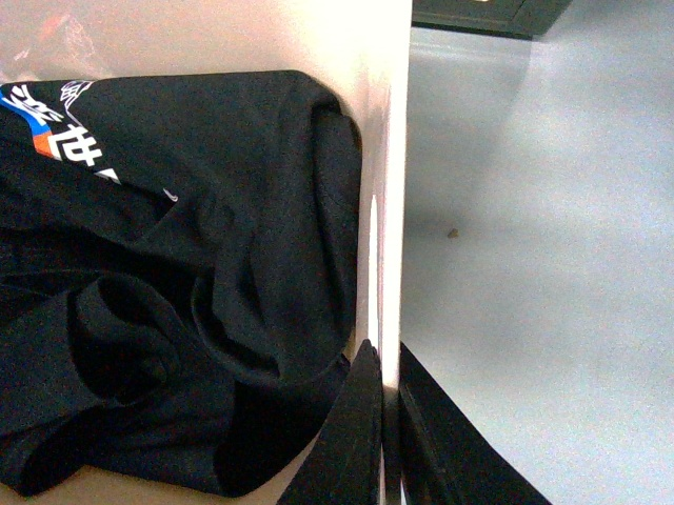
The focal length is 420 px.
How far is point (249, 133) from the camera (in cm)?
22.7
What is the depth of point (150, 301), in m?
0.260
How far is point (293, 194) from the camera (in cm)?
20.0
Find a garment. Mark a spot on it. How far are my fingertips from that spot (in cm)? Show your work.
Where the fingertips would meet: pixel (370, 351), depth ~ 10.0 cm
Garment: pixel (127, 310), depth ~ 25.9 cm
Ahead = object depth - fingertip depth = 25.9 - 10.0 = 15.9 cm
Right of the fingertips ~ -13.8 cm
Down from the fingertips ~ 1.1 cm
Straight-line distance = sqrt(ahead**2 + right**2 + down**2) = sqrt(15.9**2 + (-13.8)**2 + 1.1**2) = 21.1 cm
